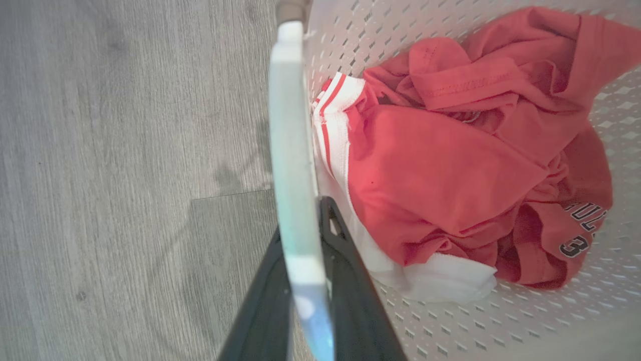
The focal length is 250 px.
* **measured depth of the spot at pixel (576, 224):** 0.18 metres
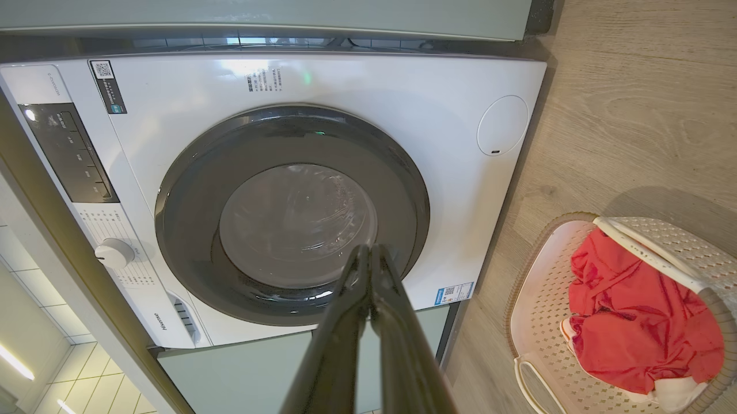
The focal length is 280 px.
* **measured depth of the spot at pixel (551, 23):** 0.51 metres
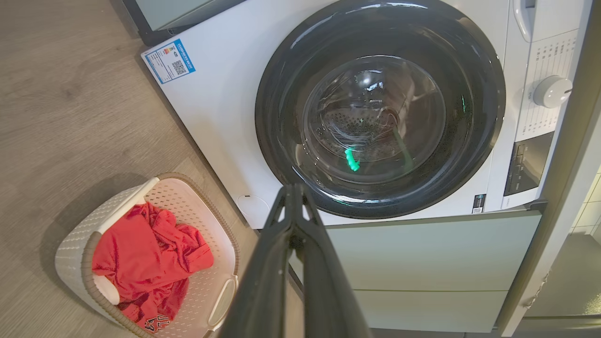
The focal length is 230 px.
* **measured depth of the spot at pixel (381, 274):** 0.86 metres
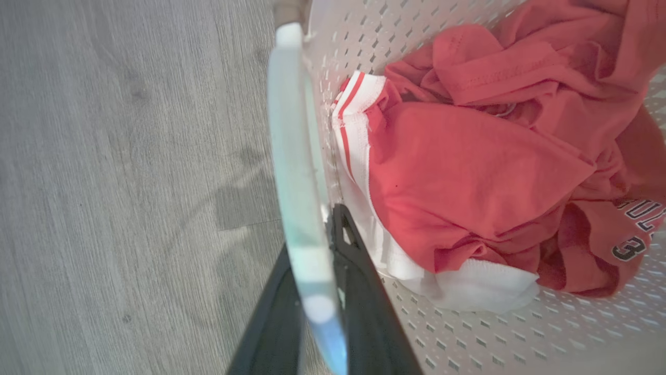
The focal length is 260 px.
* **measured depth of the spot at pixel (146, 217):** 0.28 metres
